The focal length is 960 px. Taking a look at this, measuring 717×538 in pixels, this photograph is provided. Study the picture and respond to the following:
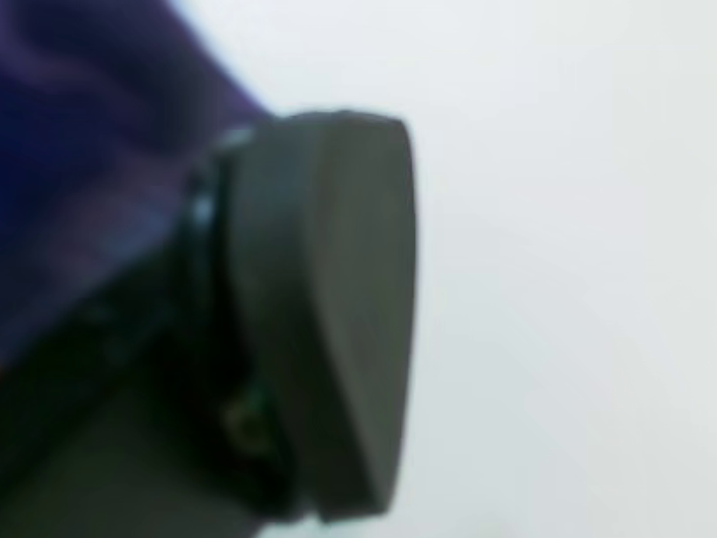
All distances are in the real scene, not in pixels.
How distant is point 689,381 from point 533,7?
8.4cm

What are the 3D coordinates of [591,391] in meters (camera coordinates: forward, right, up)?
(0.184, 0.045, -0.024)

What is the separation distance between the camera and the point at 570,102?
0.640ft

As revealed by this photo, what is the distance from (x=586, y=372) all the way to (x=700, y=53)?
7.4 centimetres

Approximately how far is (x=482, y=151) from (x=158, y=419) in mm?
121

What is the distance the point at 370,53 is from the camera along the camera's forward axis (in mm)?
197

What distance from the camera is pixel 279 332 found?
0.084m

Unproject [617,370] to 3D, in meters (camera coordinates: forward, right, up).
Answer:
(0.185, 0.051, -0.020)

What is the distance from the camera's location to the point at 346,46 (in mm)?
198

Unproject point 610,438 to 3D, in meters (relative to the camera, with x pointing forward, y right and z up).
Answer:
(0.182, 0.049, -0.033)

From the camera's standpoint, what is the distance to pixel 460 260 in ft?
0.623

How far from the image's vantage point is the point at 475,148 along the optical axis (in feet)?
0.635

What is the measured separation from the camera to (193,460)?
0.090 m

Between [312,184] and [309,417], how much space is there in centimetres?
2.1

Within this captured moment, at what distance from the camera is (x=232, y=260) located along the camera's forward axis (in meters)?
0.085

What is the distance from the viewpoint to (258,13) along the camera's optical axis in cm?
19.9
